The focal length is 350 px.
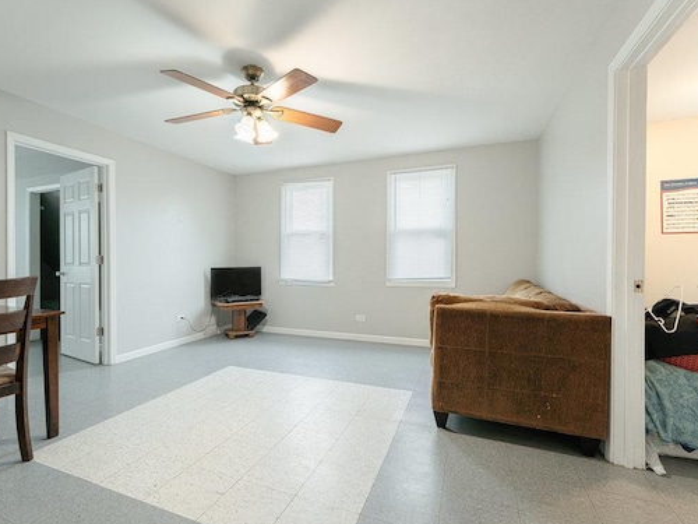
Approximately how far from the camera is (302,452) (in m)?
1.95

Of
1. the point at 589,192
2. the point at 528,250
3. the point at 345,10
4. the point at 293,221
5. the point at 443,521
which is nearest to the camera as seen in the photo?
the point at 443,521

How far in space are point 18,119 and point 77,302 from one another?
1870 mm

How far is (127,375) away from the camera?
10.0 ft

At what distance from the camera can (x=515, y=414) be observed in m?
2.13

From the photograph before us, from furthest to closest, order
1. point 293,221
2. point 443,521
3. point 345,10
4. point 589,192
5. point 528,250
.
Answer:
1. point 293,221
2. point 528,250
3. point 589,192
4. point 345,10
5. point 443,521

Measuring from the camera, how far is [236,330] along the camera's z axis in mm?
4686

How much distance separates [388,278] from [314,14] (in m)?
3.20

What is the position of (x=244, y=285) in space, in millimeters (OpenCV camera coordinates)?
(-1520, 343, 4926)

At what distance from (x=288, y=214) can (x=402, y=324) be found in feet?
7.23

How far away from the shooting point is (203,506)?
1.47 meters

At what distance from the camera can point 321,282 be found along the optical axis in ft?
15.9

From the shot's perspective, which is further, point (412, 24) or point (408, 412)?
point (408, 412)

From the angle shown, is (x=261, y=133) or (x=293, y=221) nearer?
(x=261, y=133)

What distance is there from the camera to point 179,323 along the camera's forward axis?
4.24 meters

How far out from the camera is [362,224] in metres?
4.68

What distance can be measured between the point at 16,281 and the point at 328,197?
3.65 m

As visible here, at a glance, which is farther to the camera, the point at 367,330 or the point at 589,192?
the point at 367,330

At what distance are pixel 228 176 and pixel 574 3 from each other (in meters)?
4.38

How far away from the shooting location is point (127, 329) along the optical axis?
11.6ft

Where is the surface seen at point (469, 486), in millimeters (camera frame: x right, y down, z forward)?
(555, 1059, 1717)

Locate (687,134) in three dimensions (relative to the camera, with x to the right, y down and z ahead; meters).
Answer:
(3.00, -1.14, 3.46)

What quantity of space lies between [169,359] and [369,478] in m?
2.72
